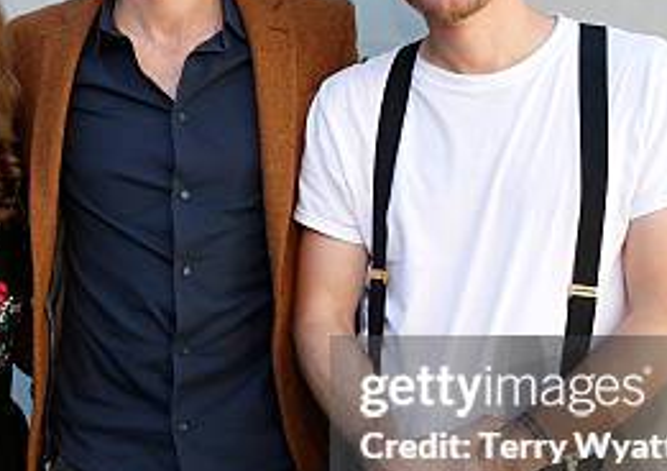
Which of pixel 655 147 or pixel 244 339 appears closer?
pixel 655 147

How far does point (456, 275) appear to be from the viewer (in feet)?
6.00

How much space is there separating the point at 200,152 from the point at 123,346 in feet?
1.22

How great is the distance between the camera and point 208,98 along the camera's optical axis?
2.11m

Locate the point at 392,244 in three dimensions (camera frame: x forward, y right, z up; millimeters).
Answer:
(1879, 89, -14)

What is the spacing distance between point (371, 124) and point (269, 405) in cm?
55

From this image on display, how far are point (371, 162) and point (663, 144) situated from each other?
1.43 ft

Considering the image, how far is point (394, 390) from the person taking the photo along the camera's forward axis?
188cm

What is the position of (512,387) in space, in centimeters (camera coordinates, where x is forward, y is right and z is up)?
(181, 26, -23)

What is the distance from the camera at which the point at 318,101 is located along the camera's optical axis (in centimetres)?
202

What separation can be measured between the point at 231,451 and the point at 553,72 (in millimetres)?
844

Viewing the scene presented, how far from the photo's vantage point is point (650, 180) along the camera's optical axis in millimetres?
1743

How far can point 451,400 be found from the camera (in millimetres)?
1849

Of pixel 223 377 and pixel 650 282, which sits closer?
pixel 650 282

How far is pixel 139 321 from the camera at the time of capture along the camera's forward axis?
2080 millimetres

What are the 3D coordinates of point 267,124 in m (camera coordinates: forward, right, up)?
(2.07, -0.12, 0.19)

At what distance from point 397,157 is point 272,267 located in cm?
33

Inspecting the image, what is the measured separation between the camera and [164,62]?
2151mm

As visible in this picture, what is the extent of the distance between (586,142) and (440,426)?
49 centimetres

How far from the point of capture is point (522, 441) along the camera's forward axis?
5.81ft
